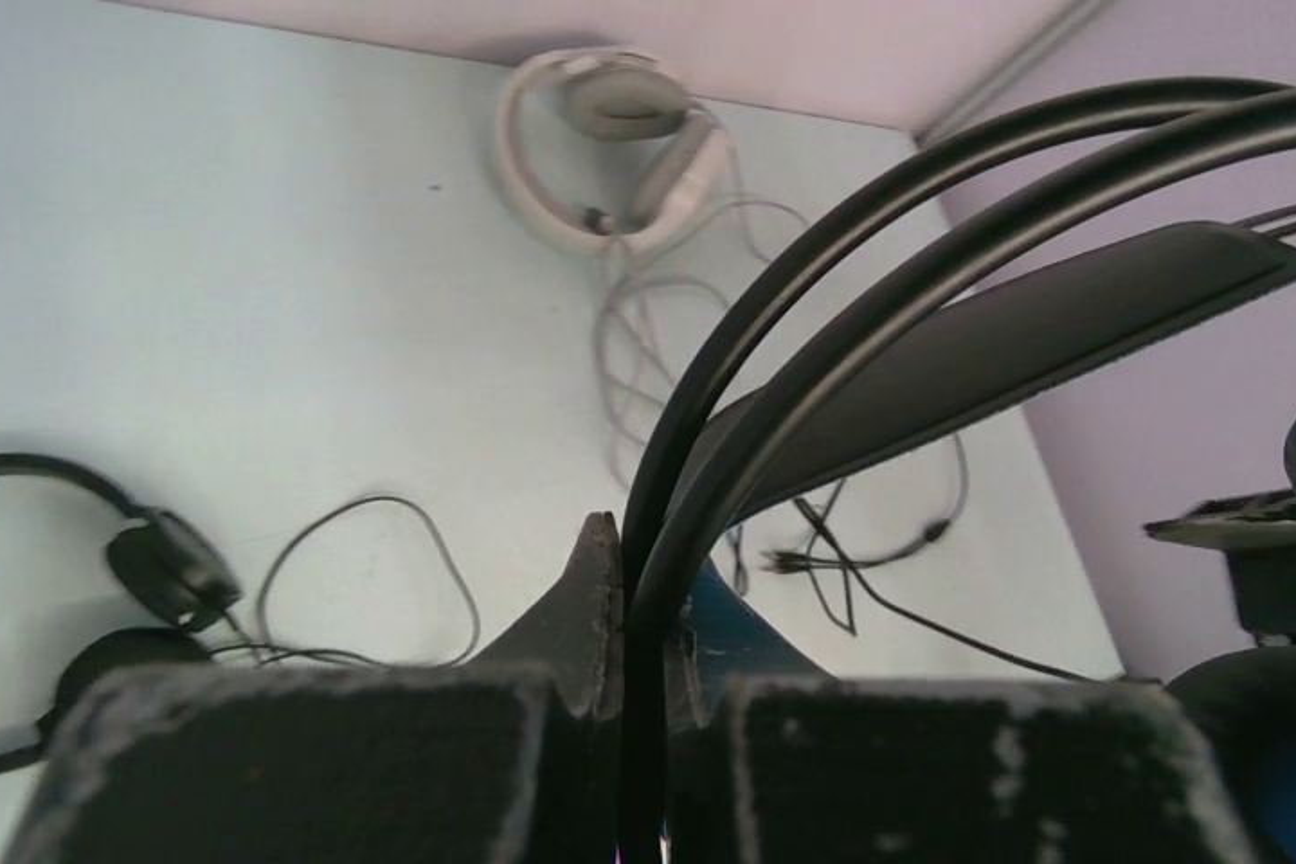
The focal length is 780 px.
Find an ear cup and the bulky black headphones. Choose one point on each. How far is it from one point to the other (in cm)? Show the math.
Ear cup: at (623, 103), depth: about 67.4 cm
Bulky black headphones: at (168, 567), depth: about 39.2 cm
Gap in the image plane: about 41.9 cm
Depth gap = 67.4 - 39.2 = 28.2 cm
Distance = sqrt(gap in the image plane^2 + depth gap^2) = sqrt(41.9^2 + 28.2^2) = 50.5 cm
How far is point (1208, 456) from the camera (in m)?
0.81
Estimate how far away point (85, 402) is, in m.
0.45
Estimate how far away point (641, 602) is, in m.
0.10
